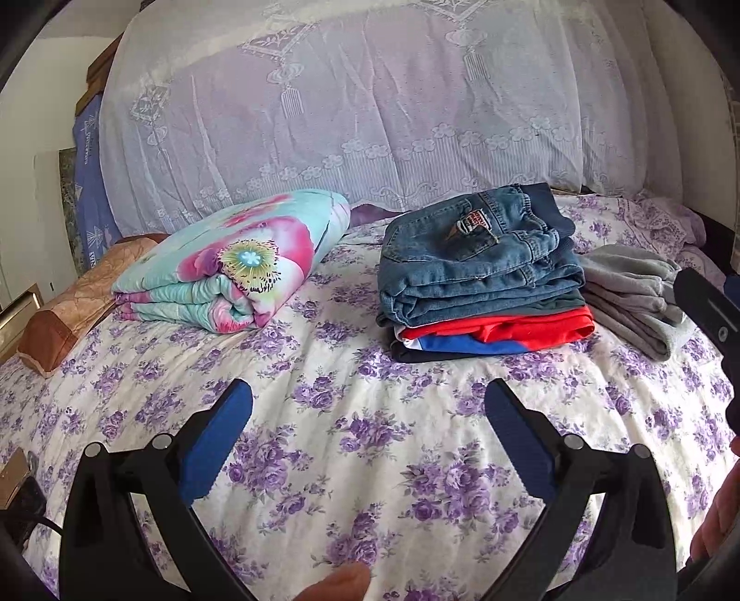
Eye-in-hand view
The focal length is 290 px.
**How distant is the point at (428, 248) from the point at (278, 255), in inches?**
8.5 in

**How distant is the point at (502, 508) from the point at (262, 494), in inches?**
7.0 in

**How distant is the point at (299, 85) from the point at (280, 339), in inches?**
24.0 in

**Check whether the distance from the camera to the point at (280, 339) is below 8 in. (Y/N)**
N

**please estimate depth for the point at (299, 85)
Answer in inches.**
20.8 in

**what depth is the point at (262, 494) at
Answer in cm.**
17.2 cm

